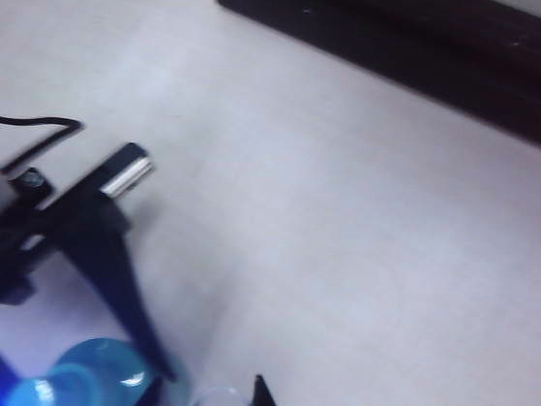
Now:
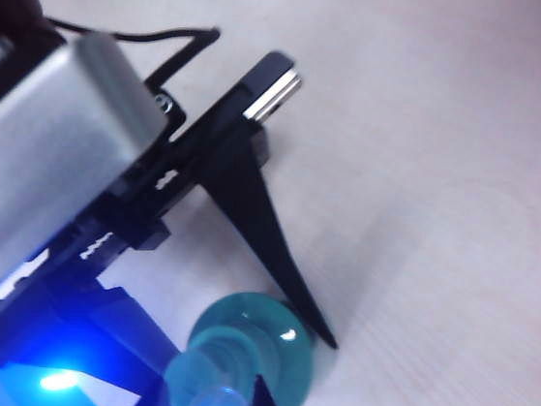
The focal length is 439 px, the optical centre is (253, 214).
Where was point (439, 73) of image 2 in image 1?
[322, 159]
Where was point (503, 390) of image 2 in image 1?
out of view
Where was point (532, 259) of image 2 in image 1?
[400, 309]
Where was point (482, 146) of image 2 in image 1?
[357, 218]
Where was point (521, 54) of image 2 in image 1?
[381, 145]
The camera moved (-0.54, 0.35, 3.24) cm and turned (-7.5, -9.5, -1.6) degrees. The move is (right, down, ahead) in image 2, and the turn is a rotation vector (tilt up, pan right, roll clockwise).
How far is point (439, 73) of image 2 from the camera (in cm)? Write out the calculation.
Match in image 1: (322, 159)
Lens distortion: small
Without the rotation = (322, 159) rotated by (7.5, 9.5, 1.6) degrees = (405, 99)
Disparity in x = 405 − 439 = -34 px
Pixels from centre = 405 − 253 = 152 px
Depth = (focal length × move right − pixels from centre × move ahead) / disparity = (439 × (-0.54) − 152 × 3.24) / (-34) = (-237.06 − 492.48) / (-34) = -729.54 / (-34) = 21.5 cm
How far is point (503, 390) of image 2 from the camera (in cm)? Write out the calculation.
Match in image 1: out of view, so can't triangulate
Estimated depth ≈ 18.9 cm
